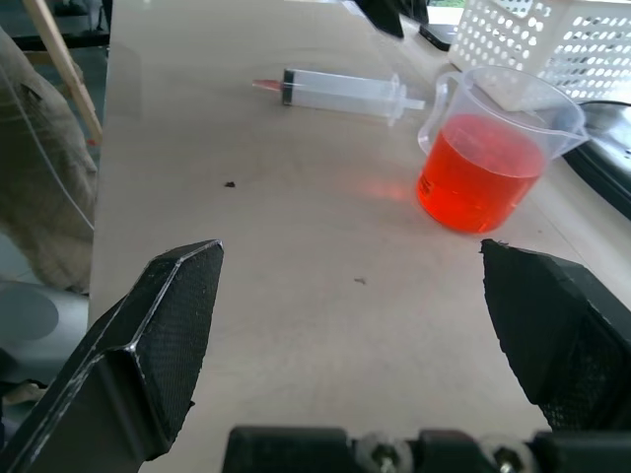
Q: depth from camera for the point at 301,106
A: Somewhere near 379 millimeters.
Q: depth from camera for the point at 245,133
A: Somewhere near 343 millimeters.
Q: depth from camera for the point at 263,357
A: Somewhere near 219 millimeters.
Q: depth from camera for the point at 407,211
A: Somewhere near 314 millimeters.
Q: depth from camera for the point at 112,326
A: Somewhere near 63 millimeters.
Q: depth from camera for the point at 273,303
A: Somewhere near 242 millimeters.
